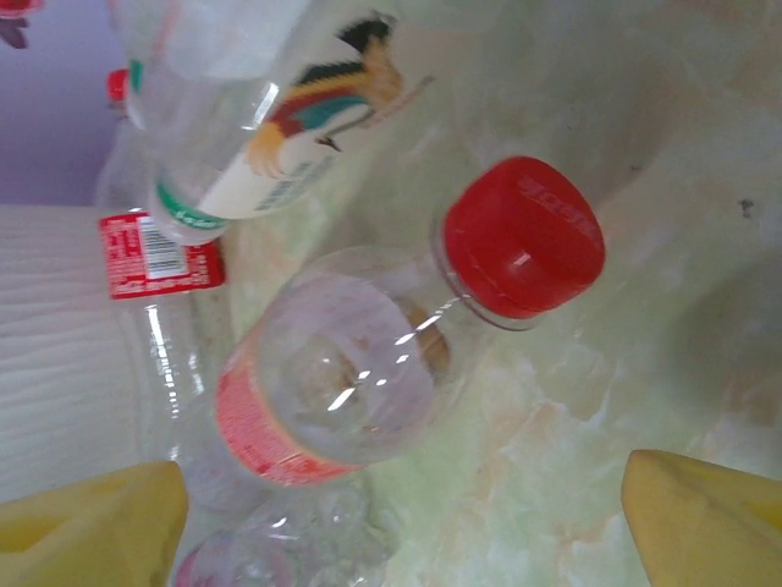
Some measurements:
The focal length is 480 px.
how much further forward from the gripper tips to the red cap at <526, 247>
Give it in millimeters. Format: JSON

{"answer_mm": 8}

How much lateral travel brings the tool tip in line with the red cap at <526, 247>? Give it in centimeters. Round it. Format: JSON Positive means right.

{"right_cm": 2}

